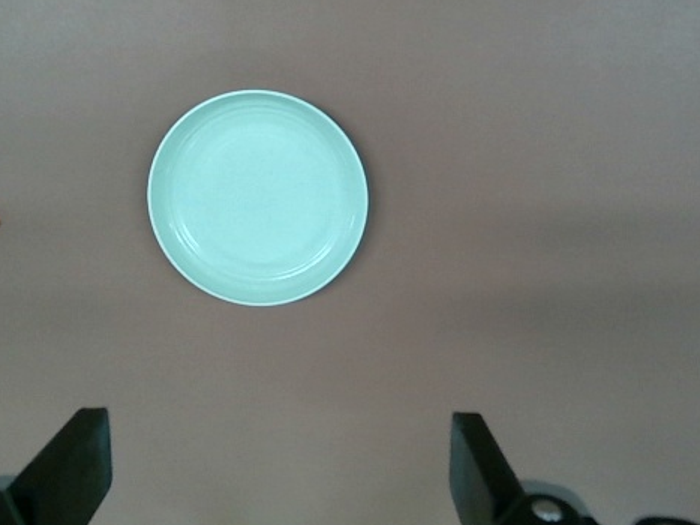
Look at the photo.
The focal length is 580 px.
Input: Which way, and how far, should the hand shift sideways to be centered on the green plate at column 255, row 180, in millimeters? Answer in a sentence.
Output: For the fingers to line up with the green plate at column 255, row 180, the hand should shift 49 millimeters left.
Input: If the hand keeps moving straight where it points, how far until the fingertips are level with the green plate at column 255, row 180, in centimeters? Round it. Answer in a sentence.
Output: In the gripper's forward direction, the gap from the tips to the green plate at column 255, row 180 measures 38 centimeters.
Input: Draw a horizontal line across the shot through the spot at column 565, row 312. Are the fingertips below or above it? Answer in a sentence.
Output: In the shot, the fingertips are below the spot at column 565, row 312.
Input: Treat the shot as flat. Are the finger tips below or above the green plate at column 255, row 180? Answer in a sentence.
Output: In the shot, the finger tips are below the green plate at column 255, row 180.
